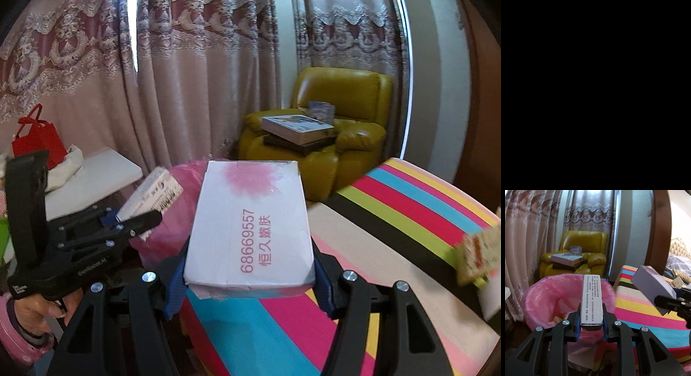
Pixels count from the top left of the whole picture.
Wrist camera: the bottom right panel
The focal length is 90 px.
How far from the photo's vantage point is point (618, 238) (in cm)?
142.0

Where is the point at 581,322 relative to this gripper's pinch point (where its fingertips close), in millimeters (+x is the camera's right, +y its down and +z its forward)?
(-9, 4, -43)

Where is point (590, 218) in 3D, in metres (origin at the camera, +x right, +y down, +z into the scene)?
(-0.127, -1.317, 1.461)

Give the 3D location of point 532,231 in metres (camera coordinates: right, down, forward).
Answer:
(-0.799, -0.655, 0.723)

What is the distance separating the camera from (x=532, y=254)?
903 millimetres

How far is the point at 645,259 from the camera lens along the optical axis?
803mm

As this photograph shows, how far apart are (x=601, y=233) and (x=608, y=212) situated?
19.89 inches

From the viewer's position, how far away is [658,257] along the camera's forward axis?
0.733 meters

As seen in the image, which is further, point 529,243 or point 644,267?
point 529,243

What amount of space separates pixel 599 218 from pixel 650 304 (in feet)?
5.960

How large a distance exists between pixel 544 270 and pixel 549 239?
1.902 ft

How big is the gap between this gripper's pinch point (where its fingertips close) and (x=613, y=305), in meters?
0.085

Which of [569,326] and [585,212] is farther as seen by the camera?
[585,212]

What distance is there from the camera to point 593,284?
0.121 metres

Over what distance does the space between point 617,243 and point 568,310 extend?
148.0cm

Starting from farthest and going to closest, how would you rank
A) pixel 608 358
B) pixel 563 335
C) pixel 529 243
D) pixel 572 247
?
pixel 572 247
pixel 529 243
pixel 608 358
pixel 563 335

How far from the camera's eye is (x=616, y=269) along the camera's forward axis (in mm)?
1716

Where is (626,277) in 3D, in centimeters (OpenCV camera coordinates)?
(14.7, -3.0, 44.6)

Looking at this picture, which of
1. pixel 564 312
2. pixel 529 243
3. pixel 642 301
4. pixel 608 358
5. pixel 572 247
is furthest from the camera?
pixel 572 247

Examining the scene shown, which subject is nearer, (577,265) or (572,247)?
(577,265)

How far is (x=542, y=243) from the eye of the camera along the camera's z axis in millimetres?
1052

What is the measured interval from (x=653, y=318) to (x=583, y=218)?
196.1 cm

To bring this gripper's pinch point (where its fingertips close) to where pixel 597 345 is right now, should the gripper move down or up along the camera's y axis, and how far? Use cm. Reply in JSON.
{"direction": "down", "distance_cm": 9.0}

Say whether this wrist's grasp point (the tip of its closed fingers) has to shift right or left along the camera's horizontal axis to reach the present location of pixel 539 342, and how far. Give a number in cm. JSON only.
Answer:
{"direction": "left", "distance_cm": 3.7}

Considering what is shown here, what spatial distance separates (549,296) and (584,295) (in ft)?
0.739

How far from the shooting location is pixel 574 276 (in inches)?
12.33

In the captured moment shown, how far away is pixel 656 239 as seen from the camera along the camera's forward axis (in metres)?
0.652
